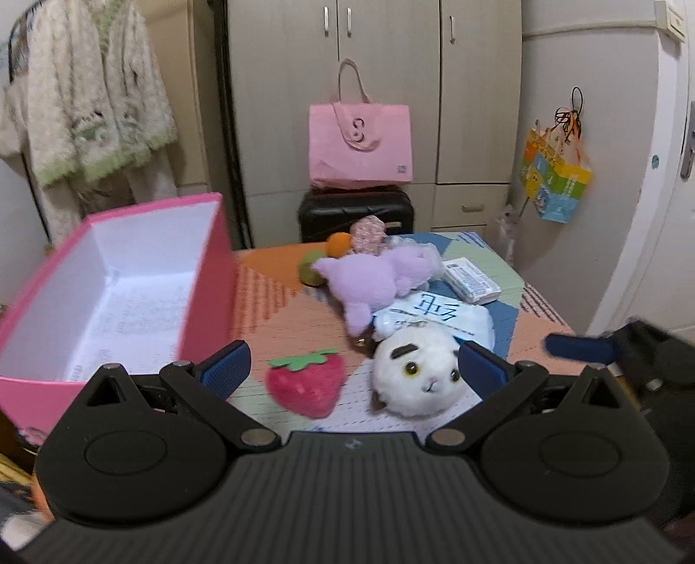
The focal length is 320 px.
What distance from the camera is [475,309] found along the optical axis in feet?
1.007

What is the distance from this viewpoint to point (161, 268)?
1.263ft

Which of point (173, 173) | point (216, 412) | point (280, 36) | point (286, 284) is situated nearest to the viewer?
point (216, 412)

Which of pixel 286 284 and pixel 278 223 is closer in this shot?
pixel 286 284

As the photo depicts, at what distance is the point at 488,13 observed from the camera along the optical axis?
2.622 ft

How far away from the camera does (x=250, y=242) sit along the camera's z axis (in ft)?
3.896

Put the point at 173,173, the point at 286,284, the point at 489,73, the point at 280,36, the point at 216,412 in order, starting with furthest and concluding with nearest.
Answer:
the point at 173,173 > the point at 489,73 > the point at 280,36 > the point at 286,284 > the point at 216,412

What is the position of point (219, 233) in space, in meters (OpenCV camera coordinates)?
(-0.143, -0.038, 0.330)

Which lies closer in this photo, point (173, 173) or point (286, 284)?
point (286, 284)

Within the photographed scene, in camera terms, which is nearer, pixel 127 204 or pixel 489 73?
pixel 489 73

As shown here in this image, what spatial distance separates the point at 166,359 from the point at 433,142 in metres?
1.058

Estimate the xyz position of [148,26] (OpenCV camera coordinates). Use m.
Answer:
(-0.726, -0.868, 0.739)

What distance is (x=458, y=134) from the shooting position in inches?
41.39

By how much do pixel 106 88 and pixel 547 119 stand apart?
4.591 feet

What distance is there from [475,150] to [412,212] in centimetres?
41.4

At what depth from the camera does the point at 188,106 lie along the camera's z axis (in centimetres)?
95.5

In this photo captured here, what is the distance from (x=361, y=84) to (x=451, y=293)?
32.83 inches

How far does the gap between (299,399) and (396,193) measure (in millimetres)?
853

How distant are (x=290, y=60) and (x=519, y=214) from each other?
1.010m

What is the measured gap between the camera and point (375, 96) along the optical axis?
94.9cm

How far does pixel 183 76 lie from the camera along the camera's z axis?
2.908 ft

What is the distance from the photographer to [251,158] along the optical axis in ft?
3.293

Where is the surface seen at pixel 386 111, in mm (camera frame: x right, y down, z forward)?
(108, -478, 906)
